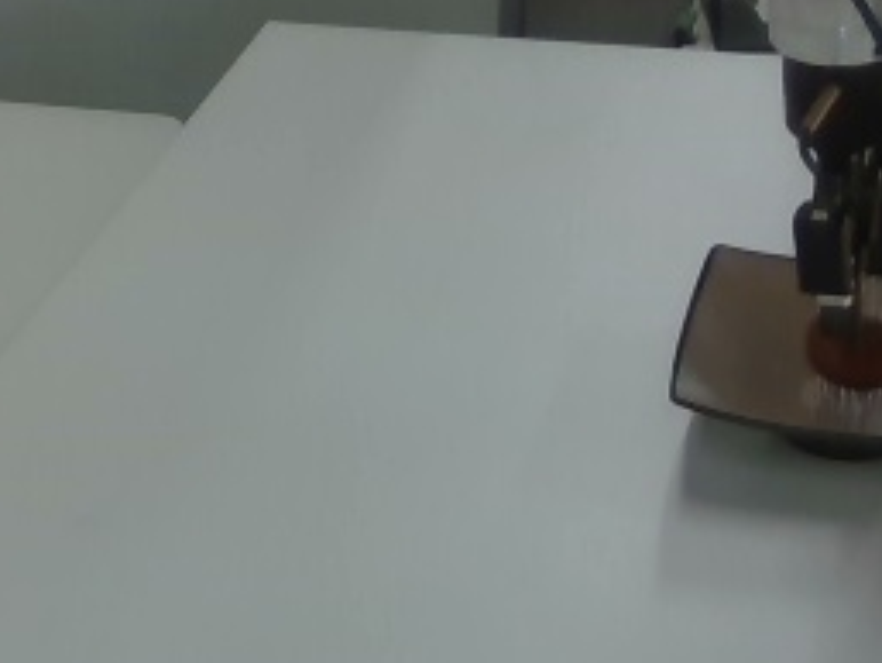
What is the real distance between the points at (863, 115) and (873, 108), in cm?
0.6
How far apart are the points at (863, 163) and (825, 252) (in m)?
0.053
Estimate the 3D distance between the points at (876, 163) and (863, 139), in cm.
5.1
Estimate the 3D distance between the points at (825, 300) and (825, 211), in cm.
7.5
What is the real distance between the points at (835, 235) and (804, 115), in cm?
6.7
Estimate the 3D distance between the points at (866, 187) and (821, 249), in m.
0.045
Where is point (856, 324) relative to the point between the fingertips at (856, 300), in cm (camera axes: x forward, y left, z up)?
-3.0, 1.0, -1.8
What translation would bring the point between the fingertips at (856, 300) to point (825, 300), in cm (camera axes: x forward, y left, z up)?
-3.9, 3.1, -0.5
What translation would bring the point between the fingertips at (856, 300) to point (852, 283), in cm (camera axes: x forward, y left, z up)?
-6.9, 2.5, 0.0
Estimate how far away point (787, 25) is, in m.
1.105
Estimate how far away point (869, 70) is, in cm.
111.6
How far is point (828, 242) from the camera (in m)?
1.146
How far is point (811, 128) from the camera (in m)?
1.141
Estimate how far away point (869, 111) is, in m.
1.119
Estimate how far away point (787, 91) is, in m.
1.146
